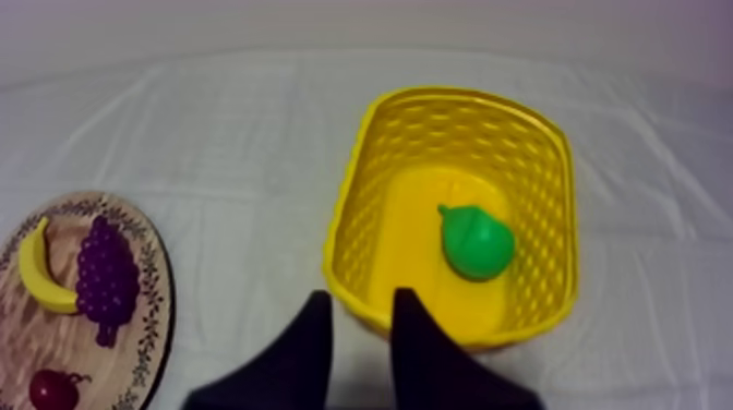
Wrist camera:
- Find out if the pear at (477, 242) is farther than 15 centimeters from the camera
- Yes
- Need to know if the basket at (349, 207) is further from the camera than pixel (695, 224).
- No
- What's the camera's distance to pixel (539, 279) in centimeters? Reply in plain English.
- Along the camera's viewing axis, pixel (539, 279) is 33 centimeters out.
- Estimate the distance that separates the basket at (349, 207) and the pear at (477, 242). (Unit: centimeters) Reply in plain English.
- A string stretched from the basket at (349, 207) to the pear at (477, 242) would measure 11 centimeters.
- Could you estimate how far pixel (715, 265) is from the camera in centimeters? Reply in plain English.
- From the viewpoint of this photo, pixel (715, 265) is 38 centimeters away.
- hey which is further back, pixel (407, 111) or pixel (298, 149)
Reply in plain English.
- Given pixel (407, 111) and pixel (298, 149), the farther one from the lens is pixel (298, 149).
- How far off is pixel (649, 158) from whoever took this picture in centimeters? Reply in plain English.
- The estimated depth of pixel (649, 158) from the camera is 45 centimeters.
